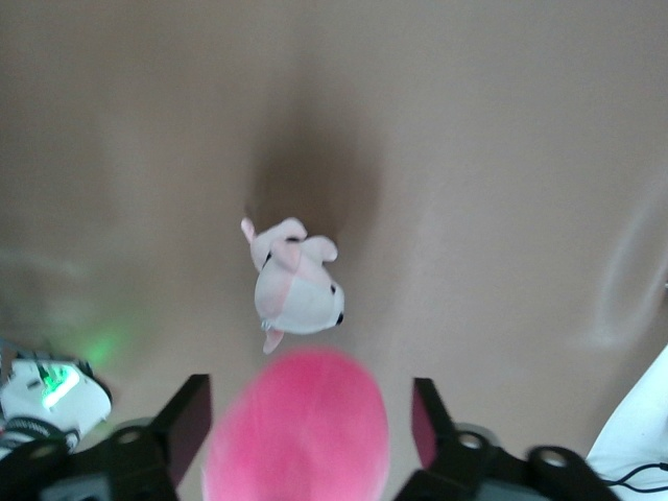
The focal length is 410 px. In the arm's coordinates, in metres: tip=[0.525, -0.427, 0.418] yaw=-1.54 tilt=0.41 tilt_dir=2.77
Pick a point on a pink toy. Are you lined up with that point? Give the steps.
Pink toy: pixel (303, 437)
Where the gripper would land: (380, 165)
Offset right in the image ≈ -0.017 m
Offset up in the image ≈ -0.069 m
Image right, in the arm's axes = (cos(yaw), sin(yaw)) = (cos(-1.54), sin(-1.54)) = (0.031, -1.000)
Image up, in the arm's axes = (-sin(yaw), cos(yaw)) = (1.000, 0.031)
Move = offset right · image right + offset up · image up = -0.017 · (0.031, -1.000) + (-0.069) · (1.000, 0.031) = (-0.070, 0.015) m
New position = tip + move = (0.525, -0.427) + (-0.070, 0.015) = (0.455, -0.412) m
Length of the move = √((-0.070)² + 0.015²) = 0.072 m
Lined up (within 0.02 m)? 0.072 ≥ 0.02, so no
